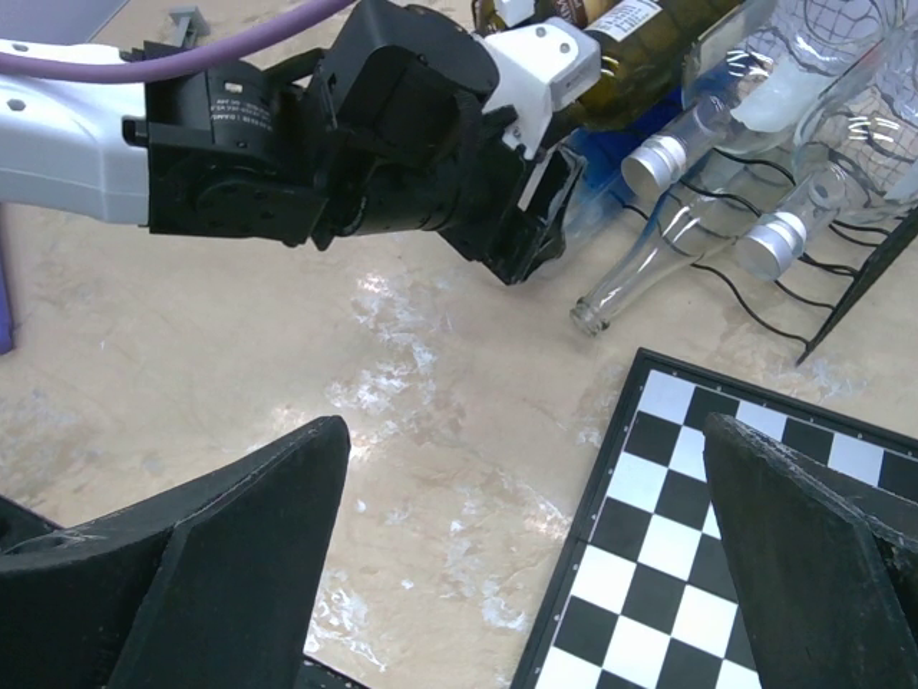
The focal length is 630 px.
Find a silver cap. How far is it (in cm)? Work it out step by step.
Position in the image: (772, 243)
Opposite edges: (747, 271), (798, 220)
Apparent span = √((798 - 747)² + (271 - 220)²) = 72 px
Actual span ≈ 4.1 cm
Depth = focal length · actual span / apparent span = 630 · 4.1 / 72 = 35.9 cm
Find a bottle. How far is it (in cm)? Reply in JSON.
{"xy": [890, 129], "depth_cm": 37.3}
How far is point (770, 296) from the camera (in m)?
0.534
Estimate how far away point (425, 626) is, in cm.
44.4
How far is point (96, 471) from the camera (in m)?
0.511
